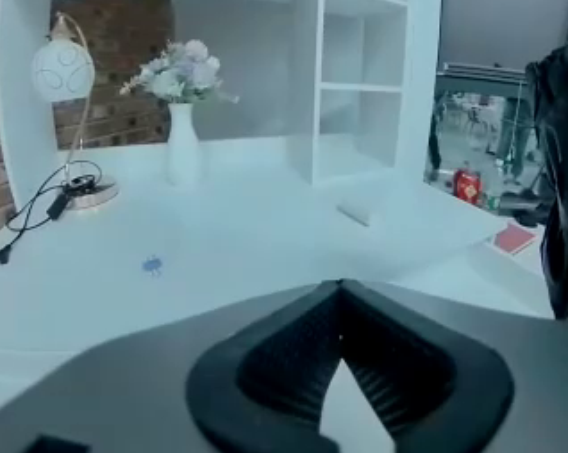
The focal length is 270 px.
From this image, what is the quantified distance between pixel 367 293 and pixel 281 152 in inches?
30.17

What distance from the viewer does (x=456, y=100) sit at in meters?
1.001

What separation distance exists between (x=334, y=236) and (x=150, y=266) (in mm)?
295

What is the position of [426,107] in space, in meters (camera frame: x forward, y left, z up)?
(0.776, -0.487, 0.392)

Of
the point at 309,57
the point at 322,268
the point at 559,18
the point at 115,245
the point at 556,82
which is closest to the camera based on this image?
the point at 556,82

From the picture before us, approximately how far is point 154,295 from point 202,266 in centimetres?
8.0

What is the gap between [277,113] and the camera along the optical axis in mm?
1025

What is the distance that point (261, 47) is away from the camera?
90.0cm

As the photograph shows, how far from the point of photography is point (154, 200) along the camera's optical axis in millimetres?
598

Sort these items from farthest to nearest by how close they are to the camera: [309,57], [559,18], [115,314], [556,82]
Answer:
1. [559,18]
2. [309,57]
3. [115,314]
4. [556,82]

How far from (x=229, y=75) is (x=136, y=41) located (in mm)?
398

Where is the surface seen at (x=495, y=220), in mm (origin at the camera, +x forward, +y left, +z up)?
(481, -446, -13)

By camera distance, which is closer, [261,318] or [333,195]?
[261,318]

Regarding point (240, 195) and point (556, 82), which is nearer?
point (556, 82)

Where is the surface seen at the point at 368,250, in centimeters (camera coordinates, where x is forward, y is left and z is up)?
(43.3, -13.5, -4.3)

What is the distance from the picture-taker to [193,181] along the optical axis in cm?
67.5

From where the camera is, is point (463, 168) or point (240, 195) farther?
point (463, 168)

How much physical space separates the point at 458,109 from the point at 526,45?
1.690 feet

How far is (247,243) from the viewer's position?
46.2 centimetres

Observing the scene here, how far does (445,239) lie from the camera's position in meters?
0.443

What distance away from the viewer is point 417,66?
0.686m

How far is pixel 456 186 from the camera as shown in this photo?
1196 mm

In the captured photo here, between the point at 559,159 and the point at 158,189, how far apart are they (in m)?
0.717
